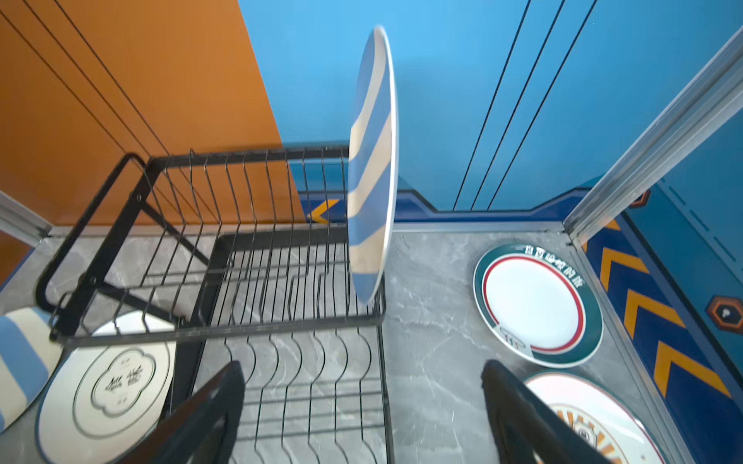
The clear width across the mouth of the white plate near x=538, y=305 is 184 millimeters.
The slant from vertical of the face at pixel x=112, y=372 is 88°.
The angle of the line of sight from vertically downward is 35°.
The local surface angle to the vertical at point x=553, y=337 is 78°.
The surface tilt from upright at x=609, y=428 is 76°.
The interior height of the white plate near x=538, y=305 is 19 millimeters.
